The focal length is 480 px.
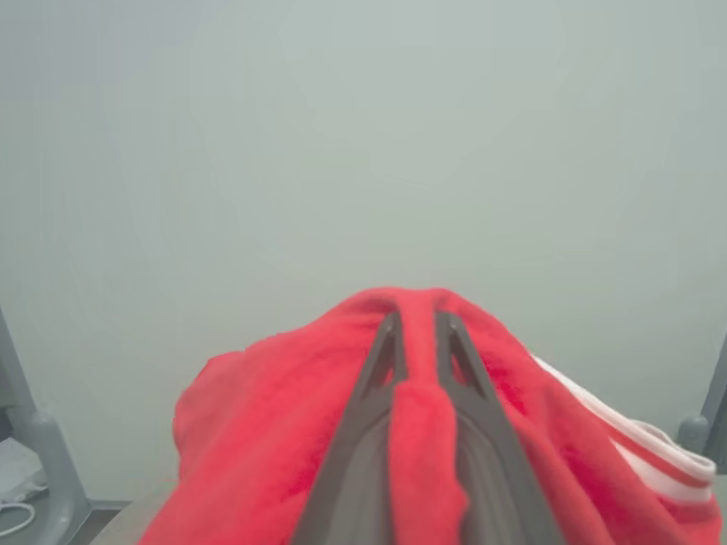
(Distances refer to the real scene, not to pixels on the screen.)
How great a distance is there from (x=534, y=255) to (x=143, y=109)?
457 mm

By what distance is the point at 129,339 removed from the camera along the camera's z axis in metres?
0.645

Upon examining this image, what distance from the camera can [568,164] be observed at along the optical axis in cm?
51.1

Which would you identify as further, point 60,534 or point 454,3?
point 60,534

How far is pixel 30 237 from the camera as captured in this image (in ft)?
1.948

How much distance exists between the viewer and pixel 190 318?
24.65 inches

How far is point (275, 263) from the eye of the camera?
0.587m

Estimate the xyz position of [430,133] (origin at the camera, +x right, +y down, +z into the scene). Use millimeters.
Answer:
(71, -149, 513)

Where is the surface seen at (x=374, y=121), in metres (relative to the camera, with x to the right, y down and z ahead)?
(0.011, -0.161, 0.513)

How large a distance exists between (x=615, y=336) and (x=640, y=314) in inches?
1.62

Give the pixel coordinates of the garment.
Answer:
[258, 464]

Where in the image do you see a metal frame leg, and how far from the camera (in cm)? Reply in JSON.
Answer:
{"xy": [62, 477], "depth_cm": 75.0}

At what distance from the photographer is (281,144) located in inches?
20.87

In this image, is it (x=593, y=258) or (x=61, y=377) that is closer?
(x=593, y=258)

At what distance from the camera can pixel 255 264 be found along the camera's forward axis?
589mm

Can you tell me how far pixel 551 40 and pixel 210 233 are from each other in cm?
42.8

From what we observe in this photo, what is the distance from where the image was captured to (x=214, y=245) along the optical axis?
0.584 m

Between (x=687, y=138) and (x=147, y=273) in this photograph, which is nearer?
(x=687, y=138)

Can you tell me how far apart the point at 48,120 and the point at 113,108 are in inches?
2.81
